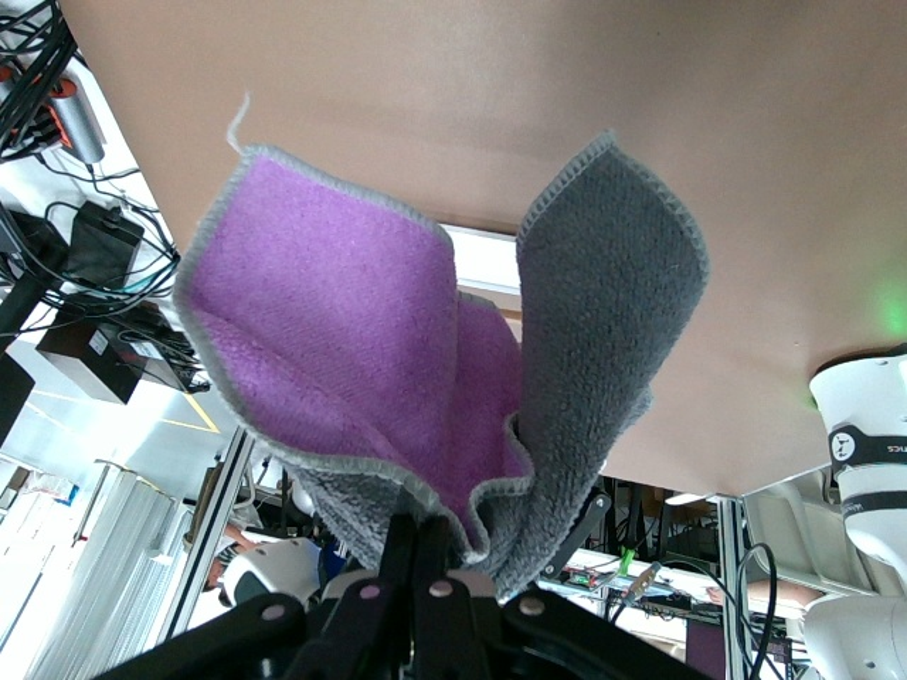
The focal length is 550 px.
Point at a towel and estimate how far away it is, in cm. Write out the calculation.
Position in the image: (391, 390)
Edge pixels: (218, 198), (625, 426)
Span in pixels = √((625 - 218)² + (426 - 198)²) = 467 px
True span ≈ 14.6 cm
Distance = focal length × true span / span in pixels = 550 × 14.6 / 467 = 17.2 cm
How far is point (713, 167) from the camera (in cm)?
51.5
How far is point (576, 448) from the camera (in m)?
0.166
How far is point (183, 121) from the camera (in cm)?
58.5
